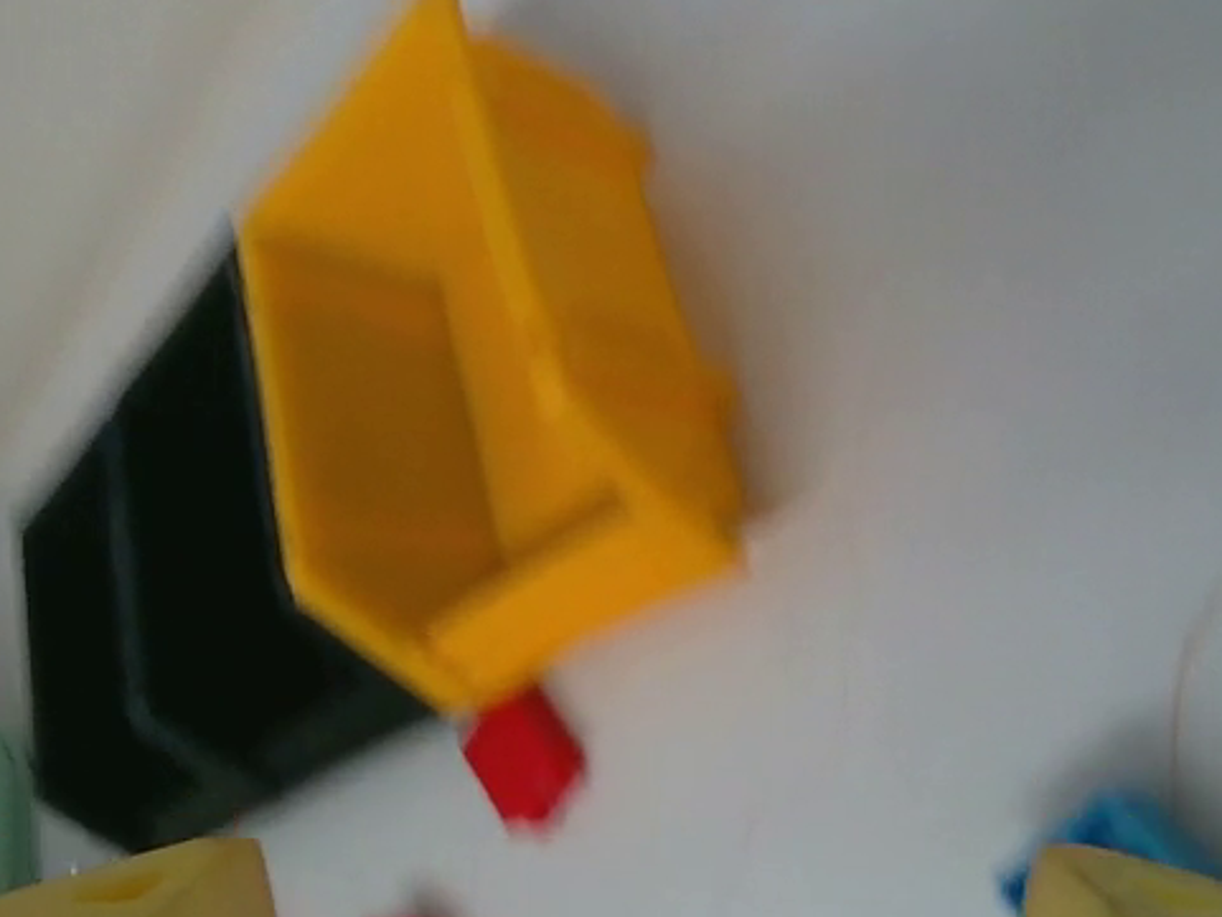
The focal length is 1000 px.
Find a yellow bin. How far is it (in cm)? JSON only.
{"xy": [496, 407], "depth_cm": 35.3}
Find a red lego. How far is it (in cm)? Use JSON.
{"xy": [524, 755], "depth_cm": 31.8}
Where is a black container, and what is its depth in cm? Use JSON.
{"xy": [191, 697], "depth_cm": 37.2}
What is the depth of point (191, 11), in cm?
51.6
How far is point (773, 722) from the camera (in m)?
0.270
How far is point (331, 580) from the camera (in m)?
0.291
